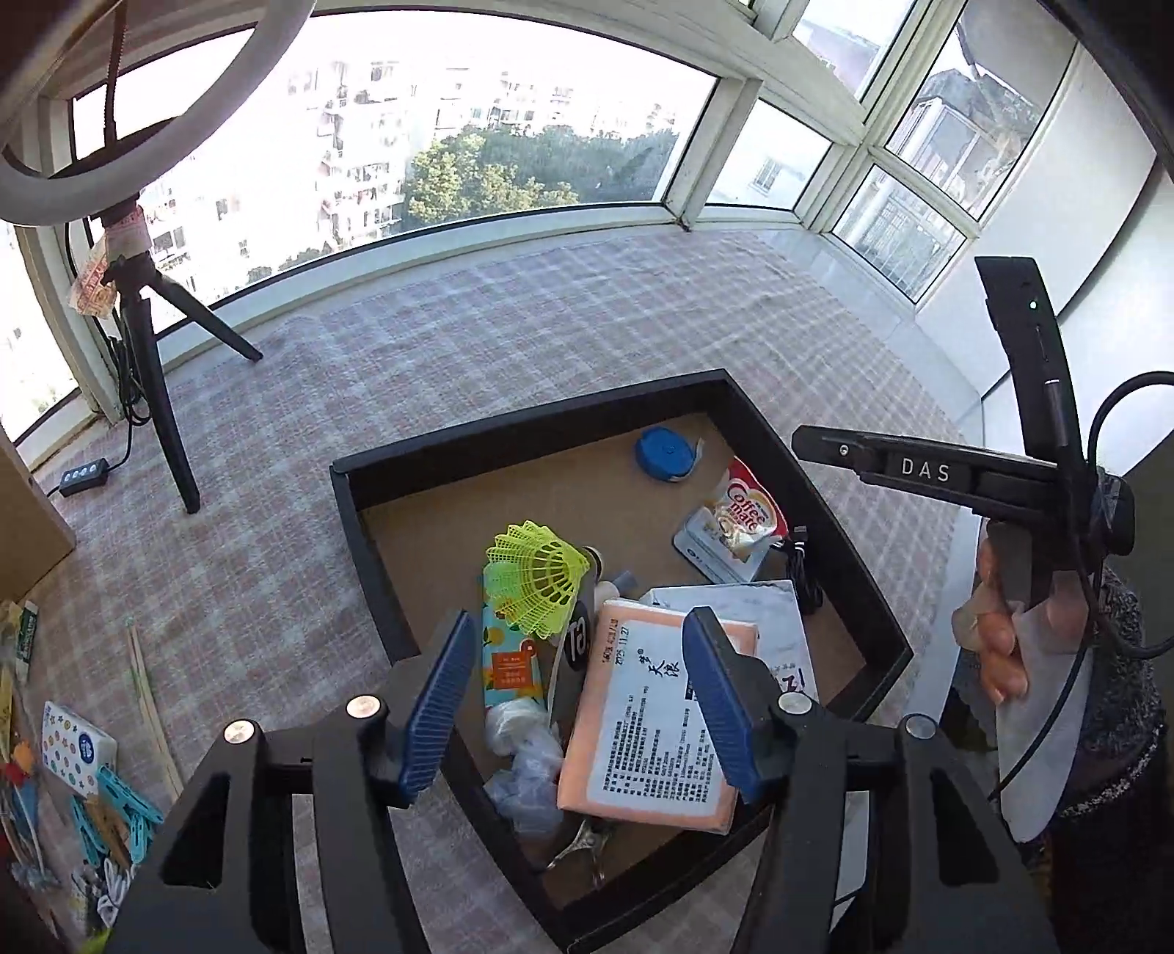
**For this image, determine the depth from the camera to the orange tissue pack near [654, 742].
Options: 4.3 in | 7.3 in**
7.3 in

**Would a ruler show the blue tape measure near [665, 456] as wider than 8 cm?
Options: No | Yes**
No

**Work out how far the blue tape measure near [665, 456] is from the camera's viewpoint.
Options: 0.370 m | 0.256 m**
0.370 m

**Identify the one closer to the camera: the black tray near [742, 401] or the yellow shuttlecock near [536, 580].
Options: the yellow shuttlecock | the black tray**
the yellow shuttlecock

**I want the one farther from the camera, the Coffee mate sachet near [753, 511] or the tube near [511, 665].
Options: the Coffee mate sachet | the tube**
the Coffee mate sachet

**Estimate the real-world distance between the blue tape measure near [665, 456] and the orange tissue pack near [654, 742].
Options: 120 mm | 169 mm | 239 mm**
239 mm

